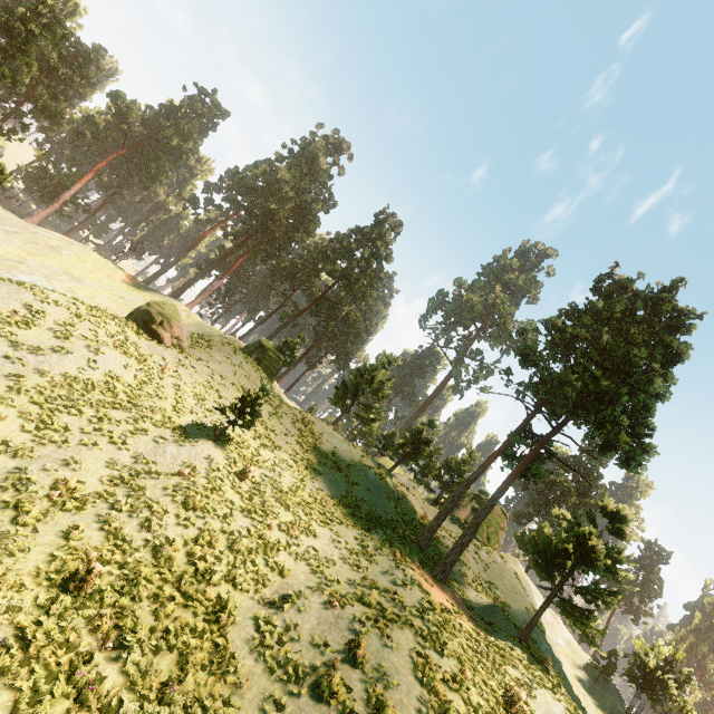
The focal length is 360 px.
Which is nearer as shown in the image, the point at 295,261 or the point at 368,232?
the point at 368,232

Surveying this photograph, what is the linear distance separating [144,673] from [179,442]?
32.6 ft

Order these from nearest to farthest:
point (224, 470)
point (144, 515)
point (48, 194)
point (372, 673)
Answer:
1. point (372, 673)
2. point (144, 515)
3. point (224, 470)
4. point (48, 194)

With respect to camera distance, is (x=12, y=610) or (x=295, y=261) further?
(x=295, y=261)

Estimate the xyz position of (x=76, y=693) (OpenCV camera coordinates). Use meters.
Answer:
(-5.19, 6.22, 6.60)

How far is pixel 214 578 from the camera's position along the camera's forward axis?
35.0 ft

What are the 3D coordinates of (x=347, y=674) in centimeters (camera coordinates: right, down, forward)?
(-25, 847, 952)

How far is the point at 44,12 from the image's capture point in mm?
33156

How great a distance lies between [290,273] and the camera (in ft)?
197

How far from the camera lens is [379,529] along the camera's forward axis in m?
20.8

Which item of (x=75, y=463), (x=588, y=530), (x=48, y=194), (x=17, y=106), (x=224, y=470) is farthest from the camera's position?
(x=48, y=194)

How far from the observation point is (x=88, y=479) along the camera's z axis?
1241cm

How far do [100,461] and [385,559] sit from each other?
41.3ft

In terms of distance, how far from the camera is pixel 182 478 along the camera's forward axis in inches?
565

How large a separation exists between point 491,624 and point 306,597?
41.0 feet

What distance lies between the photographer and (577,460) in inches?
2143

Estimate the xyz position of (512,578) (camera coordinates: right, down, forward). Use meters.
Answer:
(12.67, 18.03, 29.06)

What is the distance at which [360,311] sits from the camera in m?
66.3

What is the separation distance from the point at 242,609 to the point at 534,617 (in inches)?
601

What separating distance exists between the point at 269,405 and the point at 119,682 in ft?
66.5

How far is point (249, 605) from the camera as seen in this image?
35.4ft

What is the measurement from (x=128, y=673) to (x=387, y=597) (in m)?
8.85

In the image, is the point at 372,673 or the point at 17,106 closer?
the point at 372,673
